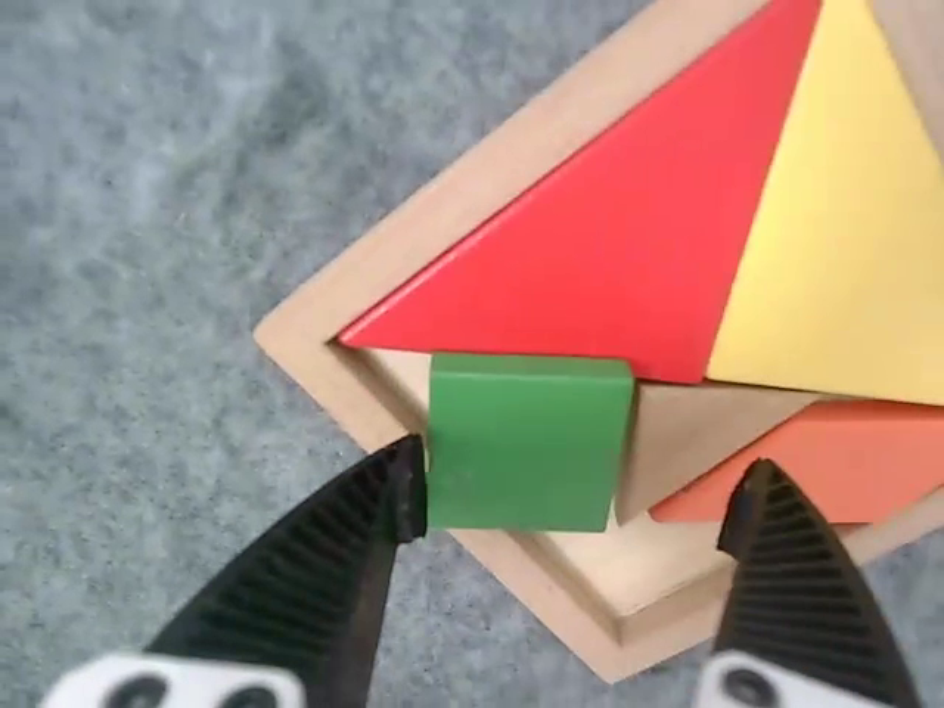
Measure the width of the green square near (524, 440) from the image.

about 1.5 in

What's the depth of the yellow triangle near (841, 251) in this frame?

about 4.5 in

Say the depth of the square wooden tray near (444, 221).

about 4.4 in

